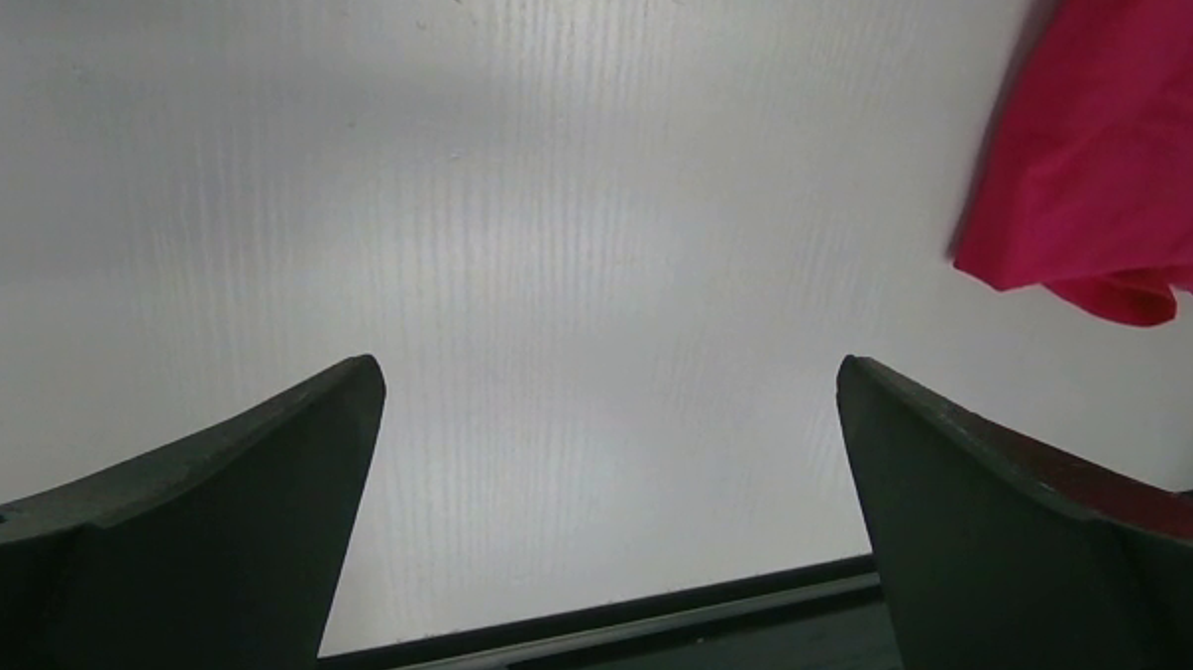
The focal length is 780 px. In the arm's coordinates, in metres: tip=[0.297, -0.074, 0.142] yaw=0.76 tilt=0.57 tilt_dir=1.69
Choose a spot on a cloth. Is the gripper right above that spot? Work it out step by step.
Cloth: at (1110, 195)
Where the gripper would land: (452, 181)
Error right in the picture ~ 0.283 m
Error up in the picture ~ -0.030 m
Picture right, in the arm's axes = (cos(yaw), sin(yaw)) = (cos(0.76), sin(0.76)) = (0.725, 0.689)
Picture up, in the arm's axes = (-sin(yaw), cos(yaw)) = (-0.689, 0.725)
Move = error right * picture right + error up * picture up = 0.283 * (0.725, 0.689) + (-0.030) * (-0.689, 0.725) = (0.226, 0.173) m
Goal = tip + move = (0.297, -0.074) + (0.226, 0.173) = (0.523, 0.099) m
Length of the move = sqrt(0.226**2 + 0.173**2) = 0.285 m
Lined up (within 0.02 m)? 0.285 >= 0.02, so no
